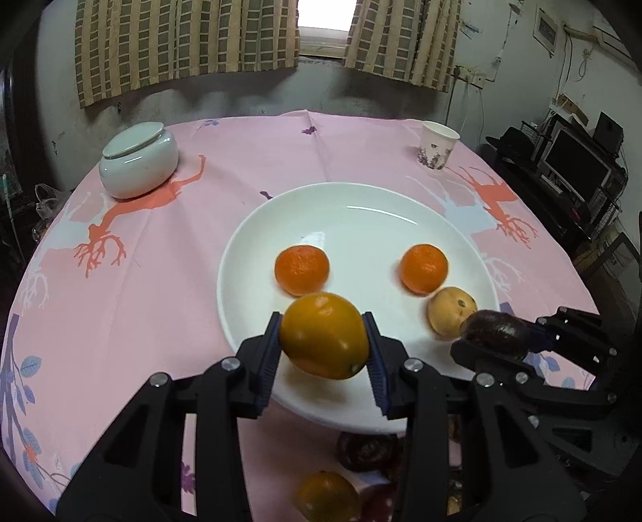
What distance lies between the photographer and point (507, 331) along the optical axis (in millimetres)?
97

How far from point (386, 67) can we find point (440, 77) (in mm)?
243

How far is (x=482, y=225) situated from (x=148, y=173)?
0.49m

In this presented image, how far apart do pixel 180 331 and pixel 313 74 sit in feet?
3.20

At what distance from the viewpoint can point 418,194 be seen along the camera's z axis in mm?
346

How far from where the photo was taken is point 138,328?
167 mm

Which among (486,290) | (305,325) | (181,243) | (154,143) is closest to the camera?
(305,325)

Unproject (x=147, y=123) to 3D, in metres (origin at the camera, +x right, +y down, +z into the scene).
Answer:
(-0.266, -0.202, 0.270)

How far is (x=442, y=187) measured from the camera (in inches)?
14.51

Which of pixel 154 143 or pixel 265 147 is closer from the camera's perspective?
pixel 154 143

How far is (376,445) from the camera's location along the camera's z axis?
122 mm

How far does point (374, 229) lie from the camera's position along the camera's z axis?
27.0cm

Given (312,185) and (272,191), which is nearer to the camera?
(312,185)

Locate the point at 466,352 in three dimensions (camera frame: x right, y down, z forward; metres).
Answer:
(0.082, 0.055, 0.113)

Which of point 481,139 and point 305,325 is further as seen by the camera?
point 481,139

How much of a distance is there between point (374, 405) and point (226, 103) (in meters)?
1.03

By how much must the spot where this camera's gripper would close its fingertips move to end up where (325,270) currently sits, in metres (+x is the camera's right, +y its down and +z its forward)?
(0.004, -0.022, 0.067)

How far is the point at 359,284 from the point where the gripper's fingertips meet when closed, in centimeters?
10.2

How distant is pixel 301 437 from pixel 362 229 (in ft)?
0.69

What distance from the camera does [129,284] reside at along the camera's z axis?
0.19 meters

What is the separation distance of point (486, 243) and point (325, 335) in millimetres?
307

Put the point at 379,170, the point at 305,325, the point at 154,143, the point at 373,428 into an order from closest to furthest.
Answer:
1. the point at 305,325
2. the point at 373,428
3. the point at 154,143
4. the point at 379,170

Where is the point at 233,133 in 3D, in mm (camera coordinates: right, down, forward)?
(-171, -237, 418)

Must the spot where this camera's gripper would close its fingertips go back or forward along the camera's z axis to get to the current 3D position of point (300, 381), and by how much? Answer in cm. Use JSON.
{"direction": "forward", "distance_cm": 2.2}

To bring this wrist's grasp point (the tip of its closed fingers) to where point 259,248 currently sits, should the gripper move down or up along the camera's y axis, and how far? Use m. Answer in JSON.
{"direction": "up", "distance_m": 0.041}

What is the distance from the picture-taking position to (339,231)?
263 mm

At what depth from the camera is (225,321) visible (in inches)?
6.13
